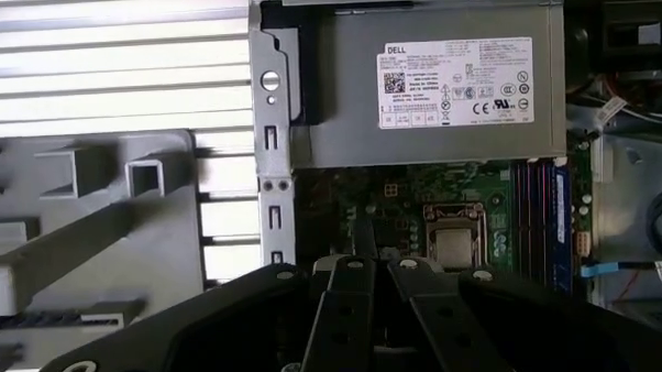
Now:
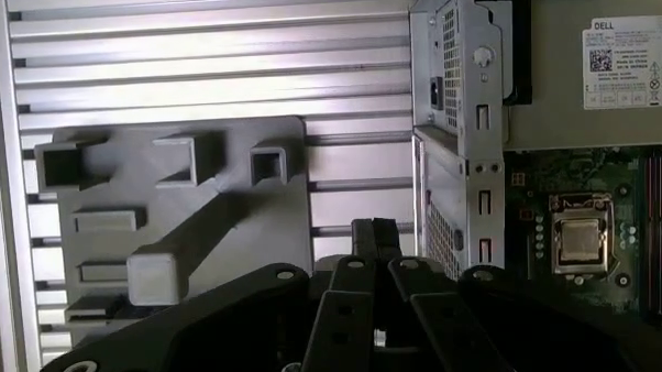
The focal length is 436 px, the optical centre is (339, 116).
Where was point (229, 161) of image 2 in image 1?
[121, 172]
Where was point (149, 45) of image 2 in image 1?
[42, 61]
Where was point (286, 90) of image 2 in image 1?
[174, 104]
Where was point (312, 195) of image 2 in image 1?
[203, 205]
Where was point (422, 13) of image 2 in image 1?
hidden
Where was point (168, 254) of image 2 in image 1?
[6, 267]
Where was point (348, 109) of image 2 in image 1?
[235, 122]
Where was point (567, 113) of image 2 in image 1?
[365, 133]
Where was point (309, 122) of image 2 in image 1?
[199, 135]
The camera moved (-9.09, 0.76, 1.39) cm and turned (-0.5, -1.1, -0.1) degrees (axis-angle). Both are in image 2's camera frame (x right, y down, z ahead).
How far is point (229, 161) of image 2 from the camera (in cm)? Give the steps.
Match in image 1: (121, 172)
Lens distortion: small
Without the rotation = (121, 172) rotated by (0.5, 1.1, 0.1) degrees = (131, 167)
Shift in x = 131 - 229 = -98 px
Pixels from centre = 131 - 339 = -208 px
Depth = (focal length * move right - pixels from centre * move ahead) / shift = (436 * (-9.09) - (-208) * 1.39) / (-98) = (-3963.24 - (-289.12)) / (-98) = -3674.12 / (-98) = 37.5 cm
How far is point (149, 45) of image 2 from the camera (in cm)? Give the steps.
Match in image 1: (42, 61)
Lens distortion: small
Without the rotation = (42, 61) rotated by (0.5, 1.1, 0.1) degrees = (54, 57)
Shift in x = 54 - 149 = -95 px
Pixels from centre = 54 - 339 = -285 px
Depth = (focal length * move right - pixels from centre * move ahead) / shift = (436 * (-9.09) - (-285) * 1.39) / (-95) = (-3963.24 - (-396.15)) / (-95) = -3567.09 / (-95) = 37.5 cm
